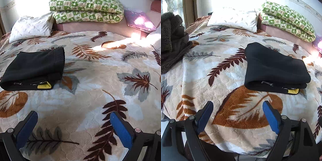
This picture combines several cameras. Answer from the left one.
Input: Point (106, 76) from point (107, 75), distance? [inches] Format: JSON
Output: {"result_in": 0.2}
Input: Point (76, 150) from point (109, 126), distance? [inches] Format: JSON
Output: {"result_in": 3.1}
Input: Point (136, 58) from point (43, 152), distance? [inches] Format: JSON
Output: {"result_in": 17.8}
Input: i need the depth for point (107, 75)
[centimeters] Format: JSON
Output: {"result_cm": 25.5}
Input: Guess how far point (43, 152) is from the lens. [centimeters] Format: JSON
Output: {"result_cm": 11.3}
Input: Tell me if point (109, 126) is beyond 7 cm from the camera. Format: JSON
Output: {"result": true}
